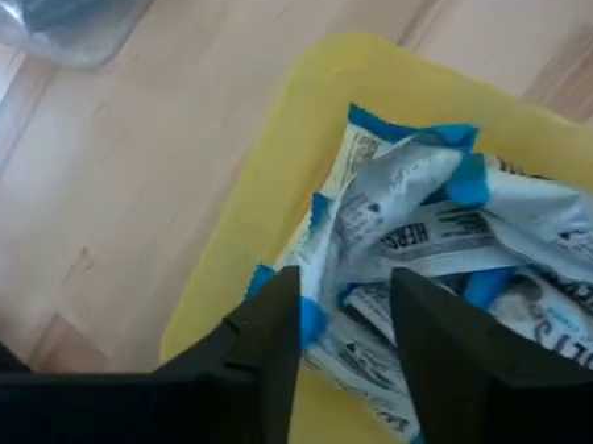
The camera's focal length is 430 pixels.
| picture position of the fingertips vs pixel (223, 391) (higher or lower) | higher |
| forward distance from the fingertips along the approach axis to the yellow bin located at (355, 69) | 10.5 cm |
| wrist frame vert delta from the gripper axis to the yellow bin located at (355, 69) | up by 5.0 cm |
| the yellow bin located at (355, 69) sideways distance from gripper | right by 1.1 cm |
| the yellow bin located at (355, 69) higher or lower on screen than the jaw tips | higher |
